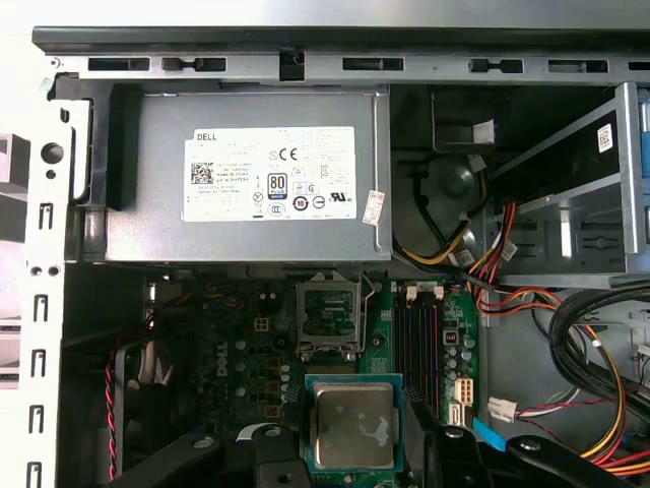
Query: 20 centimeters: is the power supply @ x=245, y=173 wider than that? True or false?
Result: false
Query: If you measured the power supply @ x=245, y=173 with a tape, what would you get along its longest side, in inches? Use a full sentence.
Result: Based on the photo, the length of the power supply @ x=245, y=173 is estimated at 4.8 inches.
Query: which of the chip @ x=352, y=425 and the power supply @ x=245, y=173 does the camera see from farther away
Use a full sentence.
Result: Ranking the chip @ x=352, y=425 and the power supply @ x=245, y=173 by depth, the farther comes out as the power supply.
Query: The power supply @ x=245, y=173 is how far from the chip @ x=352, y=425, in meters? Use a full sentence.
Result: The segment joining the chip @ x=352, y=425 and the power supply @ x=245, y=173 has a length of 0.115 meters.
